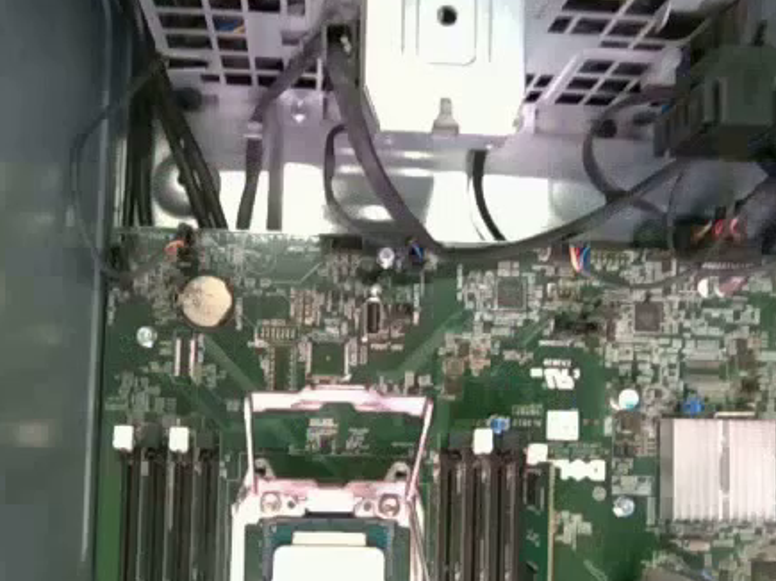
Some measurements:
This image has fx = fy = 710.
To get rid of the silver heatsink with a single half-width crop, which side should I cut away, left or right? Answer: right
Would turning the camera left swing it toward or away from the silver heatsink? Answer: away from
